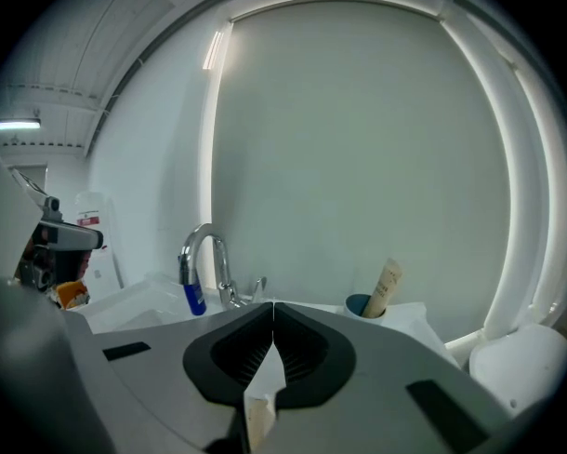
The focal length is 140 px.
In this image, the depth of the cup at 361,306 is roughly 228 mm.
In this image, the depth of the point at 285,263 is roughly 467 mm.
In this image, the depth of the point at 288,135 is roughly 421 mm.
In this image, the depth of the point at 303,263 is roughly 452 mm.
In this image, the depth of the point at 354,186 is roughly 390 mm.
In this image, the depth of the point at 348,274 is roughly 419 mm.
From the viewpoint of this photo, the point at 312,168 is 415 mm away.
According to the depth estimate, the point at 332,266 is 429 mm from the camera.
